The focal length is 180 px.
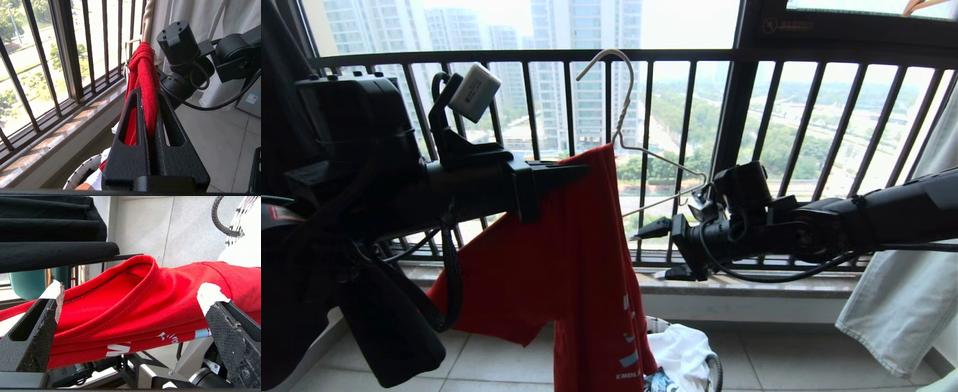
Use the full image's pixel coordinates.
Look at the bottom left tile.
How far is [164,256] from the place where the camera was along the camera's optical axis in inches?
44.74

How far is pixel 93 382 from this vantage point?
124.3cm

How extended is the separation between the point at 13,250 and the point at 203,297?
0.443 metres

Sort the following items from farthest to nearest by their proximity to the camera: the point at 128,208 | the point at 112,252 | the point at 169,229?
the point at 128,208 → the point at 169,229 → the point at 112,252

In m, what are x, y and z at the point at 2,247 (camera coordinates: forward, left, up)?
(0.389, 0.300, 0.109)

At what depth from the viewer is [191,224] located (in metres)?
0.962

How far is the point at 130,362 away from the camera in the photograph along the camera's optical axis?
569 millimetres

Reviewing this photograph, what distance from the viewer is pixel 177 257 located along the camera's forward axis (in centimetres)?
106.4

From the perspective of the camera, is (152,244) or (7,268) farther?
(152,244)

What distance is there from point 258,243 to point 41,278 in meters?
1.026

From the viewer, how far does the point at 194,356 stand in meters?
0.714

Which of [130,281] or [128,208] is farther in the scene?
[128,208]

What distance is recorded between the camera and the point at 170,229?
1078mm

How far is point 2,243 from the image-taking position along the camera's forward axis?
1.297 ft

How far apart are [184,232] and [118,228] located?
2.325 feet

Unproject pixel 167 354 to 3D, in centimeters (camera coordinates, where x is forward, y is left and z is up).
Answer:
(115.6, -23.6, -38.9)

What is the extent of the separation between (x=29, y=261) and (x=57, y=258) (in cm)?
7.2

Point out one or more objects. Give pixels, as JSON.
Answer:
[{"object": "garment", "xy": [132, 305]}]
